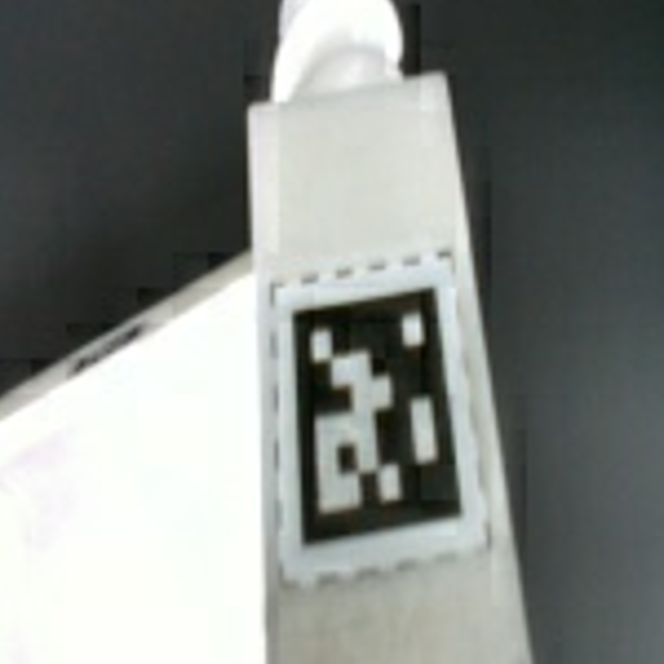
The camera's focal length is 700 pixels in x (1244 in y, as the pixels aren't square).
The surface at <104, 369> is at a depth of 23 cm.
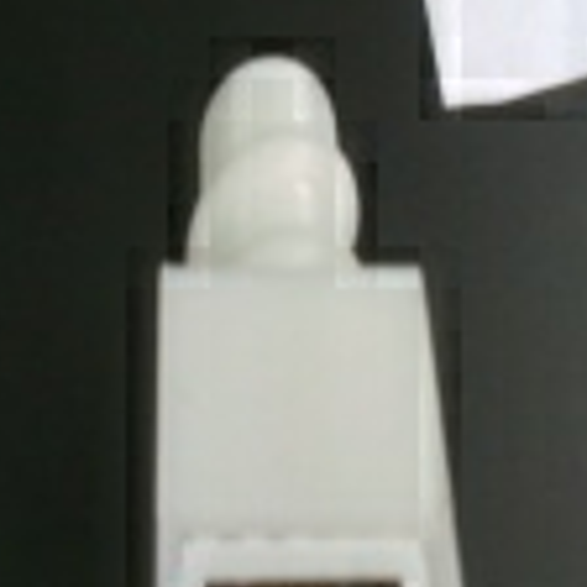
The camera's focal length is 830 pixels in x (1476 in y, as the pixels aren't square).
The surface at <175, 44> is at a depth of 18 cm.
